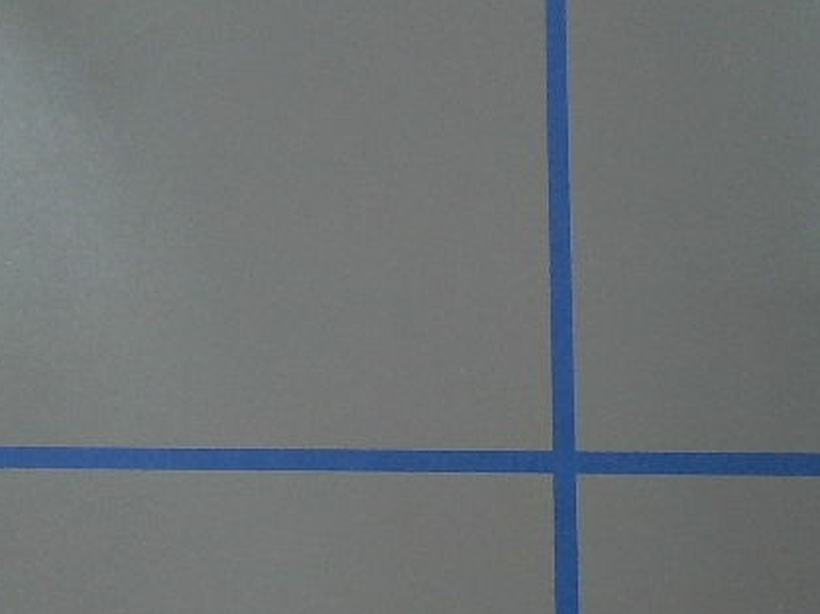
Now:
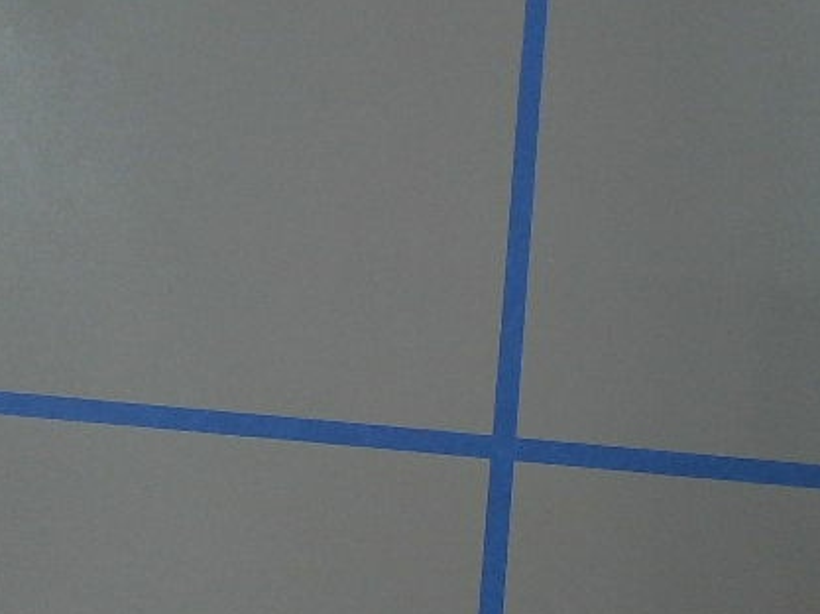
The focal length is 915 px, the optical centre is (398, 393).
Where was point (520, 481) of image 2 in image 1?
[583, 492]
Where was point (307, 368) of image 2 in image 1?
[372, 403]
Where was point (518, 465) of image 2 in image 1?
[580, 477]
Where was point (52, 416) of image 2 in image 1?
[138, 466]
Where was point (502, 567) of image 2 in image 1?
[573, 575]
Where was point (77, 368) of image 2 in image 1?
[159, 421]
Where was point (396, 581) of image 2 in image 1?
[474, 596]
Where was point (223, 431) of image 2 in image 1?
[298, 468]
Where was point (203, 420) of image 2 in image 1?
[279, 459]
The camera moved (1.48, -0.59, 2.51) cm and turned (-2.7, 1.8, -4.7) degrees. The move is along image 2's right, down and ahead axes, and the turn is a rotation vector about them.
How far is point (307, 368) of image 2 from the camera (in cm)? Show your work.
Same point in image 1: (372, 403)
Lens distortion: small
With the camera's turn undone = (372, 403) rotated by (2.7, -1.8, 4.7) degrees = (344, 357)
Disparity in x = 344 - 307 = 37 px
Pixels from centre = 344 - 398 = -54 px
Depth = (focal length * move right - pixels from centre * move ahead) / disparity = (915 * 1.48 - (-54) * 2.51) / 37 = (1354.2 - (-135.54)) / 37 = 1489.74 / 37 = 40.3 cm
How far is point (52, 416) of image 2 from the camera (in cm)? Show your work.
Same point in image 1: (138, 466)
Lens distortion: small
With the camera's turn undone = (138, 466) rotated by (2.7, -1.8, 4.7) degrees = (104, 400)
Disparity in x = 104 - 52 = 52 px
Pixels from centre = 104 - 398 = -294 px
Depth = (focal length * move right - pixels from centre * move ahead) / disparity = (915 * 1.48 - (-294) * 2.51) / 52 = (1354.2 - (-737.94)) / 52 = 2092.14 / 52 = 40.2 cm
